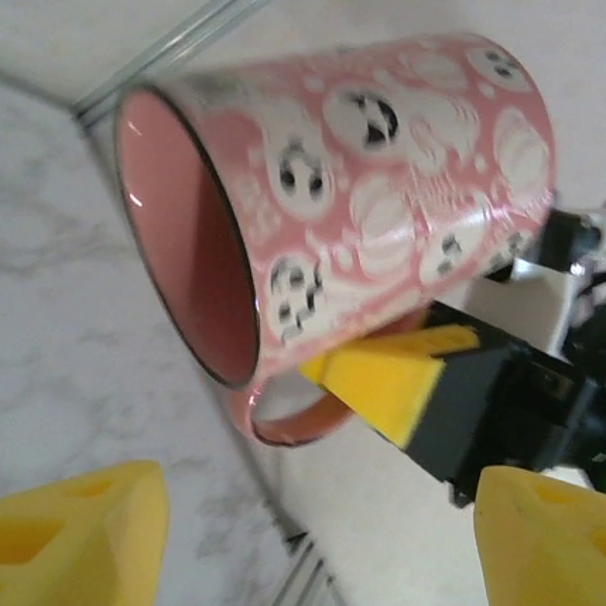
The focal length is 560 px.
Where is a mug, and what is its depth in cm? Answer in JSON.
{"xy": [308, 195], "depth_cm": 12.7}
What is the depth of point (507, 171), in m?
0.162
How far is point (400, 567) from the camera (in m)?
0.801
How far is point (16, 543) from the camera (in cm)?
7.2
